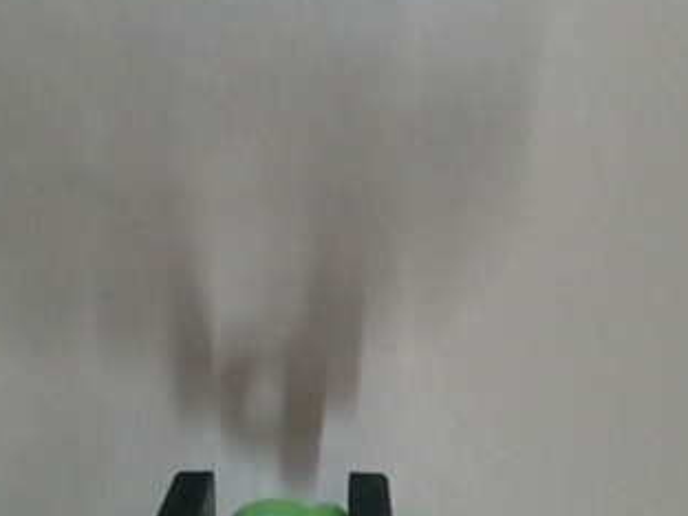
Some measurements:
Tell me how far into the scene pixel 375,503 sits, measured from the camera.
About 5.9 in
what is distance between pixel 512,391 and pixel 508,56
About 3.0 in
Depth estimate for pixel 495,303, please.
About 7.6 in
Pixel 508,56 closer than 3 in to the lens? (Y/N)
N
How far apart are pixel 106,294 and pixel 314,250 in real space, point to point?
About 1.8 in
